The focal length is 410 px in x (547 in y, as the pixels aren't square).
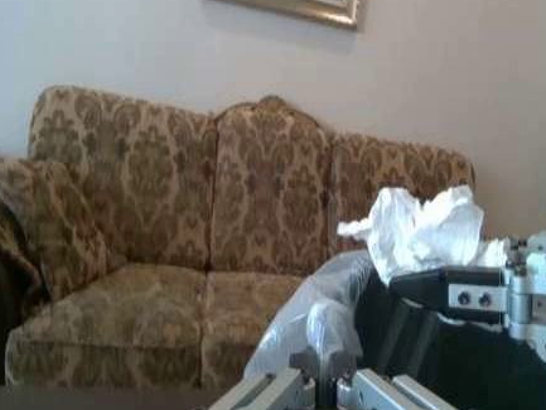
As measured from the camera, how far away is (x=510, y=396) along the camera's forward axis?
0.304 metres

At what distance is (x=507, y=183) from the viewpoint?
2377 millimetres

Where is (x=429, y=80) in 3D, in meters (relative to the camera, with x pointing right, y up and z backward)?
(0.877, 0.526, -2.262)

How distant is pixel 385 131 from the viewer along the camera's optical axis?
7.382 feet

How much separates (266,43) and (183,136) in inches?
24.22

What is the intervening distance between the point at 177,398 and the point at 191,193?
1024mm

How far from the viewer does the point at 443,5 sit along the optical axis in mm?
2231

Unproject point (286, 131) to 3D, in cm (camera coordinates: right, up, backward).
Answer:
(6.7, 25.6, -192.6)

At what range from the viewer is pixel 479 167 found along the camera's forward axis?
7.691ft

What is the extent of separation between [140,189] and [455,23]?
1795mm

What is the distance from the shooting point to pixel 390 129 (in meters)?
2.254

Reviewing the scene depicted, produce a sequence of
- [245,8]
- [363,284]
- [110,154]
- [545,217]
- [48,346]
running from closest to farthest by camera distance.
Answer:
1. [363,284]
2. [48,346]
3. [110,154]
4. [245,8]
5. [545,217]

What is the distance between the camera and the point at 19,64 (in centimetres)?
200.6

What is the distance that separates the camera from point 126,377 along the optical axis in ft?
3.999

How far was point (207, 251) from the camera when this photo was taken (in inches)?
71.82

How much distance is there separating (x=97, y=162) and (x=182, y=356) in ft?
2.757

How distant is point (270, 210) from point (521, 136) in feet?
5.260

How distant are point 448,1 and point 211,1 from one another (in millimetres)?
1284

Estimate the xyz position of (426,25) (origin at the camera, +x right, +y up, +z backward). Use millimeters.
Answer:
(848, 741, -2232)

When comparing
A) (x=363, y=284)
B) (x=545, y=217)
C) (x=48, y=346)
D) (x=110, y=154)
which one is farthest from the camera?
(x=545, y=217)

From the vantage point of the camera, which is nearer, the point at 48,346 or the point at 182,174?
the point at 48,346

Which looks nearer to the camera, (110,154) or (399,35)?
(110,154)

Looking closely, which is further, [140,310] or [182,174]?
[182,174]
